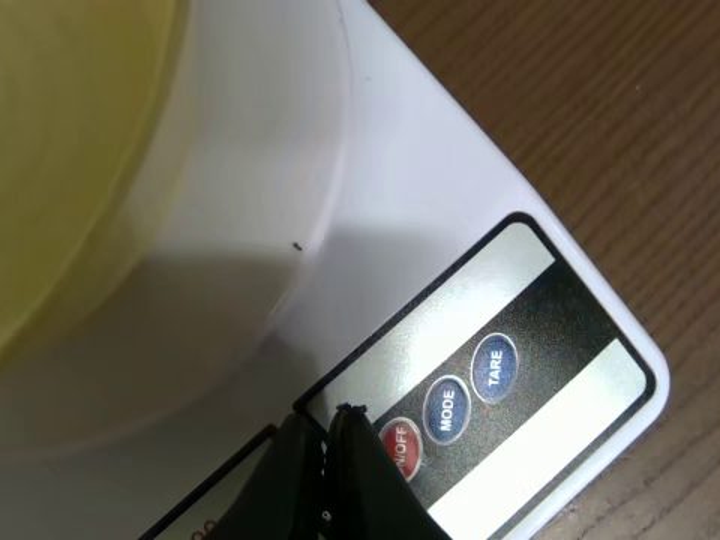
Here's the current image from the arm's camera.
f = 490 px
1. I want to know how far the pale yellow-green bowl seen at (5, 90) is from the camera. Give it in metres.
0.107 m.
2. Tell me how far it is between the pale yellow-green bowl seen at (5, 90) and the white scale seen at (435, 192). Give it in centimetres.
9.8 cm.
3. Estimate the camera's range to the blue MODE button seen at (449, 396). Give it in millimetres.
109 mm.
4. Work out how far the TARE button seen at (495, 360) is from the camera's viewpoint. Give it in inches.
4.3 in.
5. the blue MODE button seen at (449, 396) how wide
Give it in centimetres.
1.1 cm.
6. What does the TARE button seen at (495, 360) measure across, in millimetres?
11 mm.
